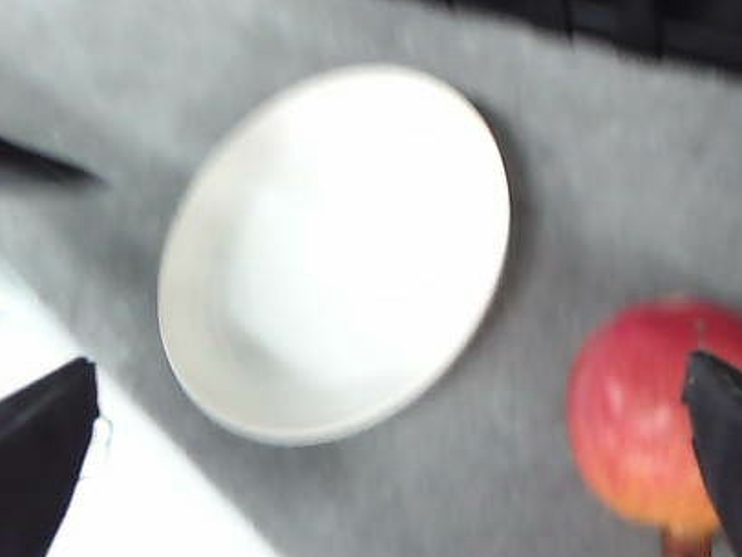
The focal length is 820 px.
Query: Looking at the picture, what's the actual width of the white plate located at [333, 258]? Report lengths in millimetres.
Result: About 199mm.
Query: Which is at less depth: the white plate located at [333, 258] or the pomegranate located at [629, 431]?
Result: Pretty sure it's the pomegranate.
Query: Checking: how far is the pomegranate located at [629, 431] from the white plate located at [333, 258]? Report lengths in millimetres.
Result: I'd say 200mm.
